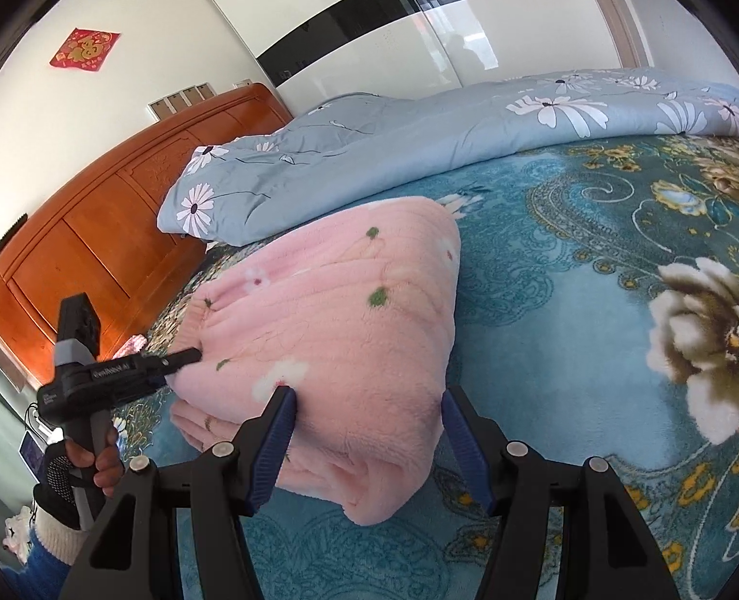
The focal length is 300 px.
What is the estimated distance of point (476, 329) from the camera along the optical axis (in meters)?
0.22

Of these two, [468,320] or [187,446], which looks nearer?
[468,320]

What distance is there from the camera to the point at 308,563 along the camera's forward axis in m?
0.13

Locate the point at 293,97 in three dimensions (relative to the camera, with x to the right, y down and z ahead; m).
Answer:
(-0.495, -1.344, 1.582)

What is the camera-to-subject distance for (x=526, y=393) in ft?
0.52

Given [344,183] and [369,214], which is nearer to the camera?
[369,214]

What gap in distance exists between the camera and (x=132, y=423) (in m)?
0.39

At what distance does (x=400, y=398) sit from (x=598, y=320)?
0.16 meters

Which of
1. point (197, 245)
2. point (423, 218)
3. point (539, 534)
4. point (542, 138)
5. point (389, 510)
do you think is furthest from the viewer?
point (197, 245)

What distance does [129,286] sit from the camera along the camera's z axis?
721 mm

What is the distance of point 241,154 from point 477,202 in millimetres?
805

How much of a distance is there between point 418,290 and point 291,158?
0.88 metres

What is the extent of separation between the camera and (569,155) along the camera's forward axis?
34.2cm

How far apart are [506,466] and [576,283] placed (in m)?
0.19

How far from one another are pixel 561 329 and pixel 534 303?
35 millimetres

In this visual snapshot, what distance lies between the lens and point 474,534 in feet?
0.37

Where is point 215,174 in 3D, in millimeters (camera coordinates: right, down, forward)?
(-471, -392, 767)

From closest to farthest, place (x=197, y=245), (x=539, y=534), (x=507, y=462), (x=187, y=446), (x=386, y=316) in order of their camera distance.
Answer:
1. (x=539, y=534)
2. (x=507, y=462)
3. (x=386, y=316)
4. (x=187, y=446)
5. (x=197, y=245)

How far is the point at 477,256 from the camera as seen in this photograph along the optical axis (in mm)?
284

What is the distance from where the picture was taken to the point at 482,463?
0.07m

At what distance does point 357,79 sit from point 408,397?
6.178ft

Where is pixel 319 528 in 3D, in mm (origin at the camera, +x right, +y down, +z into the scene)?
(-33, 151, 152)

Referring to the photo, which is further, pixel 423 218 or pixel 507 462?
pixel 423 218
